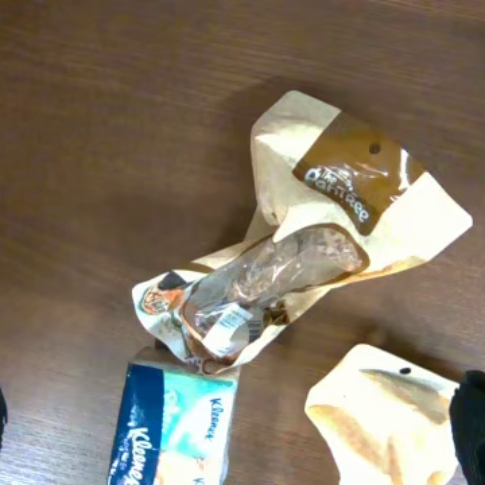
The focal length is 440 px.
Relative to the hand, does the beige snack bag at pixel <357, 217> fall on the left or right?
Right

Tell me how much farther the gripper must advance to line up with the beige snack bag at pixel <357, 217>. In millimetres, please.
About 201 mm

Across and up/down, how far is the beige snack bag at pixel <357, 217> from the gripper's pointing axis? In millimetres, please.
Right 79 mm, then down 41 mm

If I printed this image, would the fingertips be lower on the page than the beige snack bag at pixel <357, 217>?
Yes

